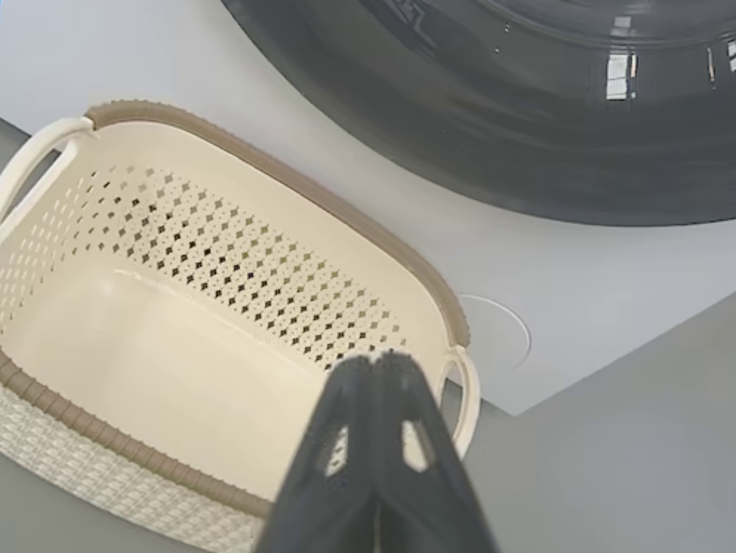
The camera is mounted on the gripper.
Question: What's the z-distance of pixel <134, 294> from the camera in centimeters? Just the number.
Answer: 52.4

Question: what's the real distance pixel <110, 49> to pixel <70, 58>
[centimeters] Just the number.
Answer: 3.2

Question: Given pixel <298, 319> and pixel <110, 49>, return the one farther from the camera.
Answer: pixel <298, 319>

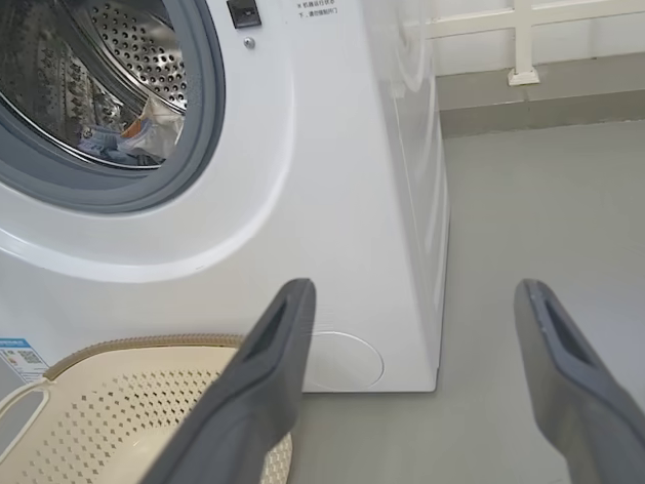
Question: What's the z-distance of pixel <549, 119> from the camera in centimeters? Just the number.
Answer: 100.2

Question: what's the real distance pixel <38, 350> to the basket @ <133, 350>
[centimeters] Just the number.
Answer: 15.7

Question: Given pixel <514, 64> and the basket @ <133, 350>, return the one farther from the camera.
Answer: pixel <514, 64>

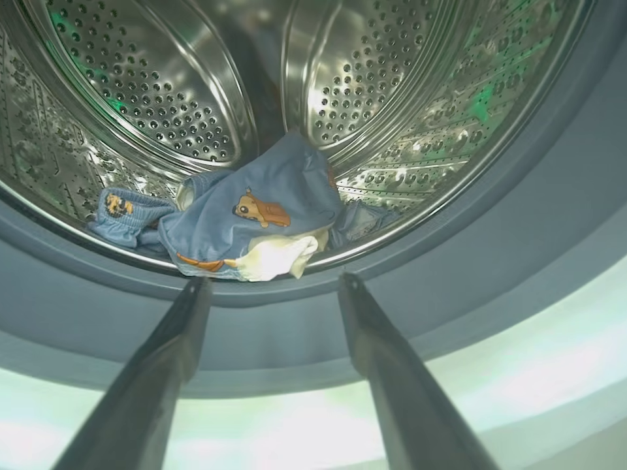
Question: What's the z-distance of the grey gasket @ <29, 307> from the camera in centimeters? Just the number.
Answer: 12.4

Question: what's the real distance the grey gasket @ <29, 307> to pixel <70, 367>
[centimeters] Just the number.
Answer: 3.3

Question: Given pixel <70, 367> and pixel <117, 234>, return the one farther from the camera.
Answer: pixel <117, 234>

